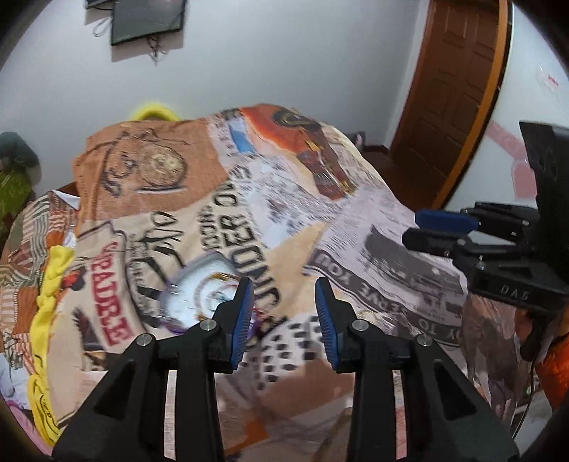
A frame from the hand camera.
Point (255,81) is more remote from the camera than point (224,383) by 95.6cm.
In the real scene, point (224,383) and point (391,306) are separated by 19.2cm, point to point.
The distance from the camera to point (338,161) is 54.9cm.
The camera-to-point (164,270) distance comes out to 23.0cm.
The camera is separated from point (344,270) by 23.2cm.
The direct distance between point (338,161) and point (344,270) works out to 39.7cm.
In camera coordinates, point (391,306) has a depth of 20.9cm.
